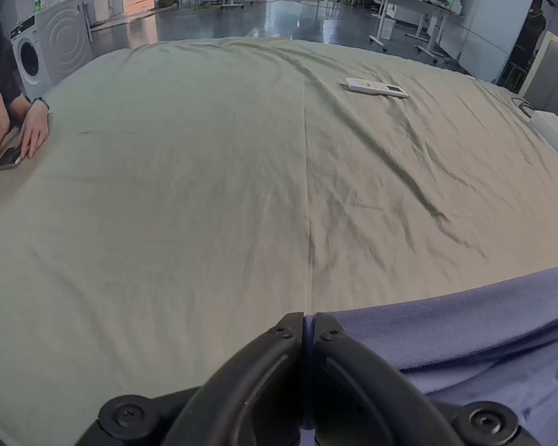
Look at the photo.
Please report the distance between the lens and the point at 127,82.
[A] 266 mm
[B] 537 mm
[B]

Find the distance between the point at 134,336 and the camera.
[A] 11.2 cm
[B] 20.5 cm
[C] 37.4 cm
[B]

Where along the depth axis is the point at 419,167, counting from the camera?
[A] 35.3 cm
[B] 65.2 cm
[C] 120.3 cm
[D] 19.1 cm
[A]

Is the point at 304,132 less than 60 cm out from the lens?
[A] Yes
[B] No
[A]

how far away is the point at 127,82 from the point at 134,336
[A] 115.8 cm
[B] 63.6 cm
[B]

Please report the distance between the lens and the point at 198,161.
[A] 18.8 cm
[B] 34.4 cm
[B]

